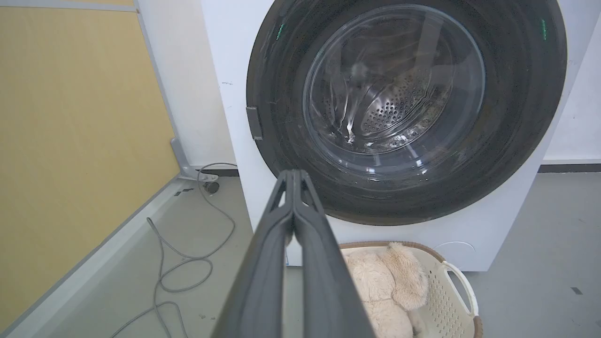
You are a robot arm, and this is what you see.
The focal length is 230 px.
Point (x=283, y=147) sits 44.1cm from the camera.
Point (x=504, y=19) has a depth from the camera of 29.6cm.
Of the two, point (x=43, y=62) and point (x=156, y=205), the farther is point (x=156, y=205).
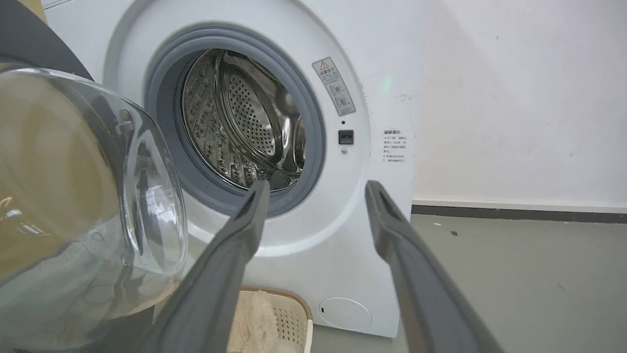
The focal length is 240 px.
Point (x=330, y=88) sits 33.1cm from the camera.
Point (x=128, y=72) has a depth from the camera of 40.0cm.
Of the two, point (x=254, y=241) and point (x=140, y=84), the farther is point (x=140, y=84).
